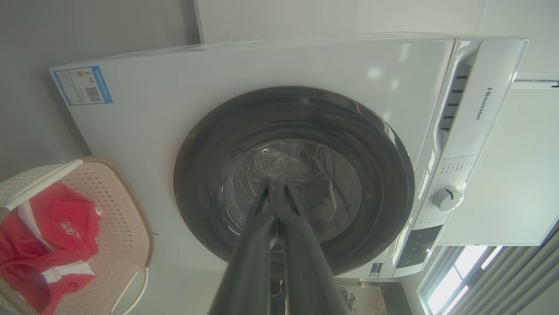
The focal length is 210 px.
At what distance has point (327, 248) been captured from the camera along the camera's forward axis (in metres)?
0.509

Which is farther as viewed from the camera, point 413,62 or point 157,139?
point 157,139

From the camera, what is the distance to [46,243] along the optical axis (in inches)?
13.34

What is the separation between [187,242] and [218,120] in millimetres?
409

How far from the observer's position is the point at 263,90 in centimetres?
33.7

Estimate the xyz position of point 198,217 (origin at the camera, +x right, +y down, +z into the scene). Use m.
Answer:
(-0.178, 0.108, 0.468)

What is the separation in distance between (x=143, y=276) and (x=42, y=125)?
369 mm

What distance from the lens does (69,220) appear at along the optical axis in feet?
1.276

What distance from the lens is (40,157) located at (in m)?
0.395

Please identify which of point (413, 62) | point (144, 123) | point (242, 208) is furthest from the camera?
point (242, 208)

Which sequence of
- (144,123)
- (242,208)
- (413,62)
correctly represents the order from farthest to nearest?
(242,208) > (144,123) > (413,62)

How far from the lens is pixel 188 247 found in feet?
2.019

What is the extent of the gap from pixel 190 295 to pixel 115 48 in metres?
0.982

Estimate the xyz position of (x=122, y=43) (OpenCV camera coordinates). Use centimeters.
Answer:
(-43.8, -34.6, 57.7)

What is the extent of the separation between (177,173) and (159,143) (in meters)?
0.074

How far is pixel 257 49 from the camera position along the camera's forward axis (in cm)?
32.8

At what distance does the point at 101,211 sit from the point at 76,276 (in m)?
0.158

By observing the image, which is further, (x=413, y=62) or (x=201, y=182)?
(x=201, y=182)

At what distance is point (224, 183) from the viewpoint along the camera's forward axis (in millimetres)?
457

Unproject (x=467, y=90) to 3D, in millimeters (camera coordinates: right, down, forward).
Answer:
(315, -131, 352)

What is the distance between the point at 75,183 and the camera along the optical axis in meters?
0.403

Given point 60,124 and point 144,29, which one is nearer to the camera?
point 60,124

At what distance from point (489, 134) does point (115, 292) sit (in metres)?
0.815
